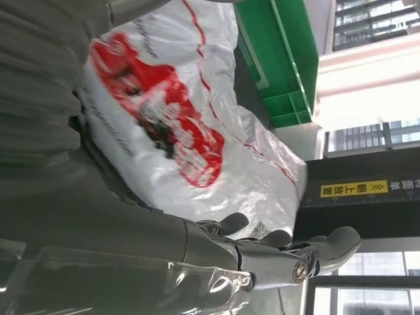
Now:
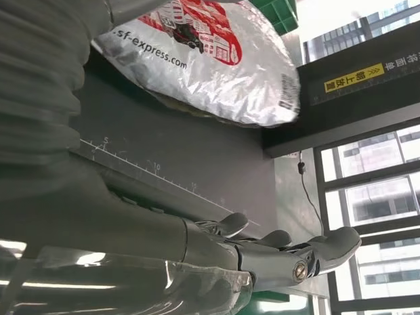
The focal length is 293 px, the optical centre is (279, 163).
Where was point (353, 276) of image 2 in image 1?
out of view
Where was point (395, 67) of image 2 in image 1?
[400, 188]
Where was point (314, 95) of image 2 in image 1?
[308, 197]
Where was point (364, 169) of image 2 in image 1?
[363, 268]
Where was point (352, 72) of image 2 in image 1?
[354, 182]
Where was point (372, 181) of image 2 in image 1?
[369, 287]
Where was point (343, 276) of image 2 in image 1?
out of view
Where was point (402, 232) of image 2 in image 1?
out of view
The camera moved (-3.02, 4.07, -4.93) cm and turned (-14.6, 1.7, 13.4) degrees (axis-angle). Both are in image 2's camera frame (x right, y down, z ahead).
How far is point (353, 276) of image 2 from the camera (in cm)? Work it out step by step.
Same point in image 1: out of view, so can't triangulate
Depth ≈ 286.4 cm
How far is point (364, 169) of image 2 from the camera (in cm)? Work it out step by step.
Same point in image 1: (363, 268)
Lens distortion: small
Without the rotation = (363, 268) rotated by (14.6, -1.7, -13.4) degrees = (362, 170)
Shift in x = 362 − 364 = -2 px, too small to triangulate
Depth ≈ 324.7 cm
